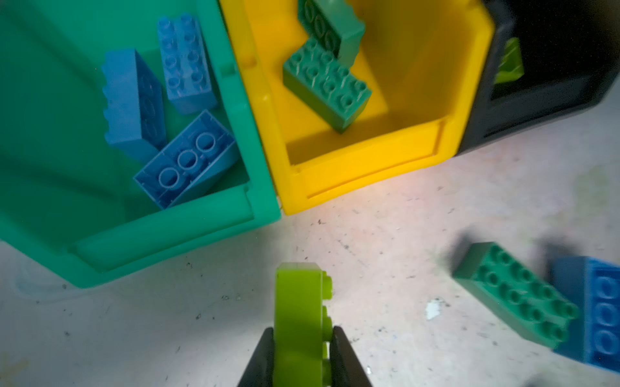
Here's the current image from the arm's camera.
Depth estimate for pixel 504,82, please. Round it.
Answer:
18 cm
Measure the straight-line distance from pixel 164,139 to pixel 259,286. Round it.
Answer:
13 cm
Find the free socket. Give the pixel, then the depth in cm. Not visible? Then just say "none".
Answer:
none
Find the distance between the green bin located at 168,234 and the camera. Round it. Not visible? Then just say "none".
Answer:
12 cm
